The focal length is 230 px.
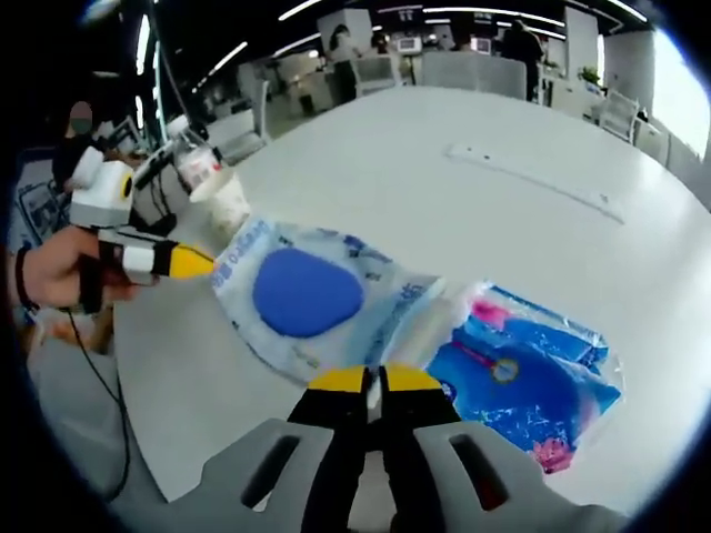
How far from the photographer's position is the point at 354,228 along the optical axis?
0.241 meters

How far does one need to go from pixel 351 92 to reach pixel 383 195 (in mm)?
3232

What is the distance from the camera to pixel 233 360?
0.165m

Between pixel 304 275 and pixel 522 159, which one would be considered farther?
pixel 522 159

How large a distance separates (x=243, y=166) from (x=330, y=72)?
131.11 inches

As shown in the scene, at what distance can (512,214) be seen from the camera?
213 mm

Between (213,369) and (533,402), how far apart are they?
0.248m

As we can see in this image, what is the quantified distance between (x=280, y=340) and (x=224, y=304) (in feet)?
0.269

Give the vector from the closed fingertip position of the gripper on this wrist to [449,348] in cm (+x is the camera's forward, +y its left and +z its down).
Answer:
(0.6, -4.0, 0.0)

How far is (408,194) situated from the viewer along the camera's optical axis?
26.2 centimetres

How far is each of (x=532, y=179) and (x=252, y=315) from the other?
14.40 inches

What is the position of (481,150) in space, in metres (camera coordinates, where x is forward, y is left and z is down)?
(0.311, -0.180, -0.170)

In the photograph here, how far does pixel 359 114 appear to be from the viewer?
0.536 meters

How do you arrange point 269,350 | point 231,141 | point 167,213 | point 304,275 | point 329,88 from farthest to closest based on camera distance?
point 329,88
point 231,141
point 167,213
point 304,275
point 269,350

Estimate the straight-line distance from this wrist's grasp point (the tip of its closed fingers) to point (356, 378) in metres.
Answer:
0.040

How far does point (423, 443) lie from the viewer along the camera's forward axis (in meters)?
0.048

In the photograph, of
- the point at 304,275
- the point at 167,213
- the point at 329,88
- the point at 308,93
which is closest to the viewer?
the point at 304,275

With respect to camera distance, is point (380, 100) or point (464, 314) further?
point (380, 100)

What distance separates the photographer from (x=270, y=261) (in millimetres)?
221

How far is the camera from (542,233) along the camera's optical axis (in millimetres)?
190

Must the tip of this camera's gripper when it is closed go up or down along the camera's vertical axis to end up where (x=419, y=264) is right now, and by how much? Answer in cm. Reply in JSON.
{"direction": "up", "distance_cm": 5.0}

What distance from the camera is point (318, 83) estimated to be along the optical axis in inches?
123.75

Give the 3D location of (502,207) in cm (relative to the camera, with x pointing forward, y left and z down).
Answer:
(22.3, -14.8, -5.6)

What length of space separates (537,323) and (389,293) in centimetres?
11.8

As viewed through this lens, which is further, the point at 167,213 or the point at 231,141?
the point at 231,141

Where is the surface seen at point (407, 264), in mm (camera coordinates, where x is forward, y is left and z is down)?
(198, -34, 5)

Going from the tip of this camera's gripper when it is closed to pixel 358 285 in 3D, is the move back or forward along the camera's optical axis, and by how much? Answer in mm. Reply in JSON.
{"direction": "forward", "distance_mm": 58}
